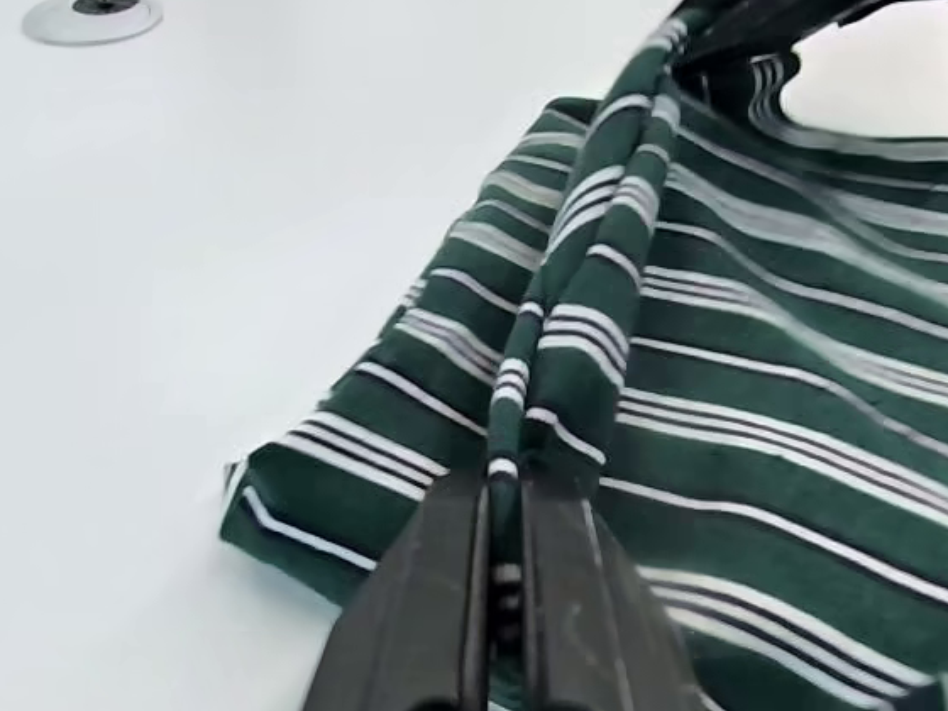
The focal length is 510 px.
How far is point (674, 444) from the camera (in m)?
0.108
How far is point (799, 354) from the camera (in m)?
0.124
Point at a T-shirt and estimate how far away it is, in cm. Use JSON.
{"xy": [781, 439], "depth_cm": 11.0}
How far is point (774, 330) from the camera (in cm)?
12.7
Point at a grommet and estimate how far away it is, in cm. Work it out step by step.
Pixel: (93, 17)
Endpoints: (22, 19), (159, 19)
Span in pixels = 159 − 22 = 137 px
Actual span ≈ 6.4 cm
Distance = focal length × actual span ÷ span in pixels = 510 × 6.4 ÷ 137 = 23.8 cm
